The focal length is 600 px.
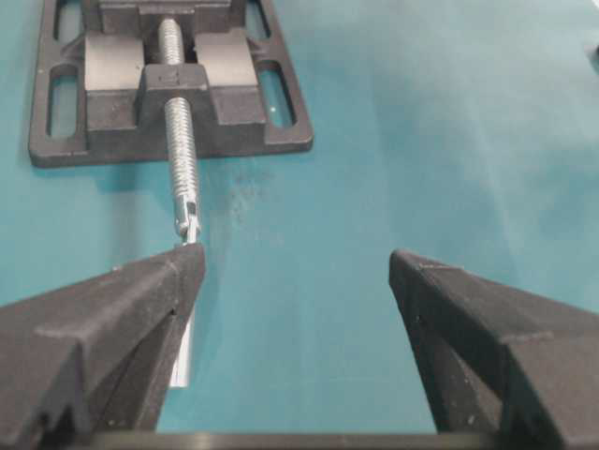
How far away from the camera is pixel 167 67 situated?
33.1cm

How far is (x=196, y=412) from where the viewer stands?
27.0cm

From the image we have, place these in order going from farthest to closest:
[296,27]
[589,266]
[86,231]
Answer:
[296,27]
[589,266]
[86,231]

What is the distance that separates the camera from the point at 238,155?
1.213 ft

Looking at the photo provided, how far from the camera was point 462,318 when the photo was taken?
0.114 metres

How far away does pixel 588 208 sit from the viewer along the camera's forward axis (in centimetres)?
38.1

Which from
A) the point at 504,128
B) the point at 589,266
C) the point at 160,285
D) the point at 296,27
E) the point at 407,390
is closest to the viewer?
the point at 160,285

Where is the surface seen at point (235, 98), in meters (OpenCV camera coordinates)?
(-0.032, -0.074, 0.362)

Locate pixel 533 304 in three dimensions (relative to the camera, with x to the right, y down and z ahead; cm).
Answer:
(4.6, 1.6, 11.1)

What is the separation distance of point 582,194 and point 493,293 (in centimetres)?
31.2

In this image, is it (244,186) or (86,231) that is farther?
(244,186)

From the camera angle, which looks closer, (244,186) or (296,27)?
(244,186)

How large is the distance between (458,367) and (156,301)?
6.8 centimetres

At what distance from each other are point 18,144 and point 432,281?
300 mm

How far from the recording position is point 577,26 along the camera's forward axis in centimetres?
52.1

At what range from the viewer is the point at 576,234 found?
36.5 cm

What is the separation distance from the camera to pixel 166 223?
332mm

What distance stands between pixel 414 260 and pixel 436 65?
1.133ft

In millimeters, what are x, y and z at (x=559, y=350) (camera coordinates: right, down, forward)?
(41, 20, 91)

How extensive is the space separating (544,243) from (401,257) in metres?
0.238

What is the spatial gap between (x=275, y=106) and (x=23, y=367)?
0.333 meters

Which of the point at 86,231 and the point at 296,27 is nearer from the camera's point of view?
the point at 86,231

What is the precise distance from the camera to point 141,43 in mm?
380
